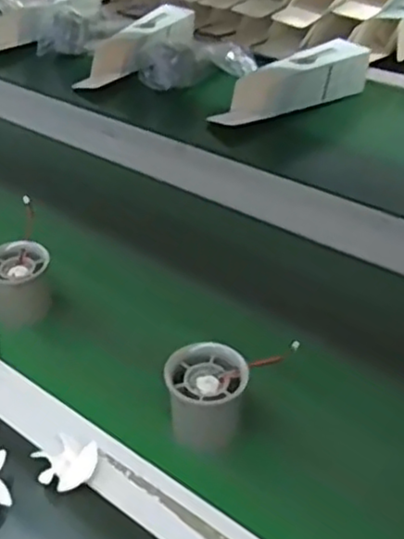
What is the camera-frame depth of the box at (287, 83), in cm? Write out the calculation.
Opposite edges: (206, 119), (367, 69)
Actual size parallel to the image plane ≈ 22.3 cm
Apparent size = √((367 − 206)² + (119 − 69)²) = 169 px
Focal length ≈ 680 px
Distance from the camera = focal length × actual size ÷ apparent size = 680 × 22.3 ÷ 169 = 89.7 cm
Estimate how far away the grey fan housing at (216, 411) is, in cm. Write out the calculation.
Opposite edges: (206, 341), (206, 452)
Actual size parallel to the image plane ≈ 7.9 cm
Apparent size = 452 − 341 = 111 px
Distance from the camera = focal length × actual size ÷ apparent size = 680 × 7.9 ÷ 111 = 48.4 cm
